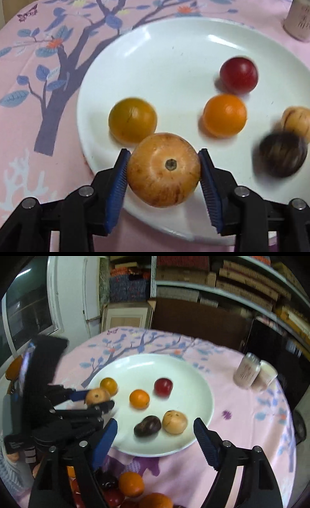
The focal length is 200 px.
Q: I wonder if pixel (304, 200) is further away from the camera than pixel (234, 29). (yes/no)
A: No
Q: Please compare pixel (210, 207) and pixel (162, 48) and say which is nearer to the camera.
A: Pixel (210, 207) is nearer.
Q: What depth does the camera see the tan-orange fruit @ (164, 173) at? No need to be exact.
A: I'd say 10 cm.
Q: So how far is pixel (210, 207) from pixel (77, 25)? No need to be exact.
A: My estimate is 32 cm.
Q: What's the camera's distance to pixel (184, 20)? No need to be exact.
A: Depth: 23 cm.
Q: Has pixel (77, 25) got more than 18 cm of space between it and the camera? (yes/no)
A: Yes
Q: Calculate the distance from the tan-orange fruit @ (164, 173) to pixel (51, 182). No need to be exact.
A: Around 11 cm.
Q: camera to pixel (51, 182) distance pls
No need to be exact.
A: Somewhere near 15 cm.
